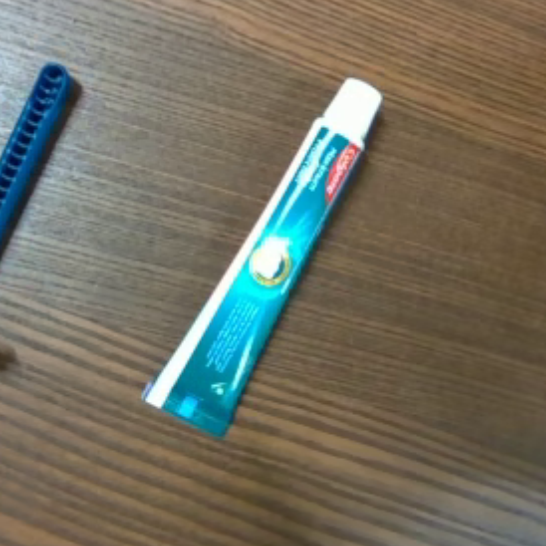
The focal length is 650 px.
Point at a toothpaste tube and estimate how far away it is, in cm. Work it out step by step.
Location: (194, 391)
Endpoints: (182, 418), (350, 81)
Apparent span = √((350 - 182)² + (418 - 81)²) = 377 px
Real span ≈ 14.2 cm
Depth = focal length · real span / apparent span = 650 · 14.2 / 377 = 24.5 cm
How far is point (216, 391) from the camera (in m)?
0.245
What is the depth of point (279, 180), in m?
0.256
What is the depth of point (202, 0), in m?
0.253
